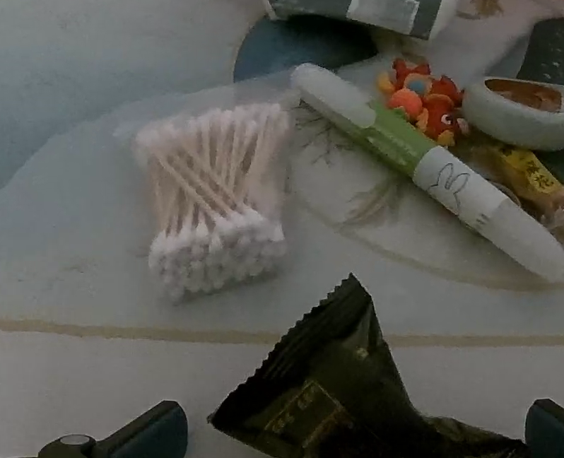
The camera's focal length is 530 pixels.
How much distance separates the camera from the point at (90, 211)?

20.4 cm.

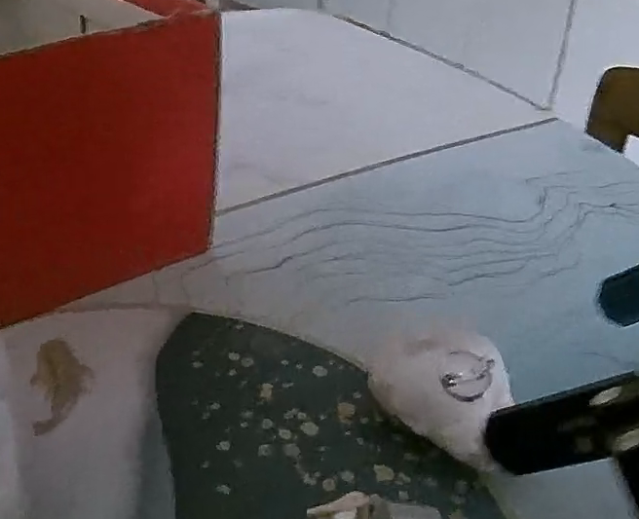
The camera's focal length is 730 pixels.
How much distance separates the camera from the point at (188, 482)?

21.3 cm.

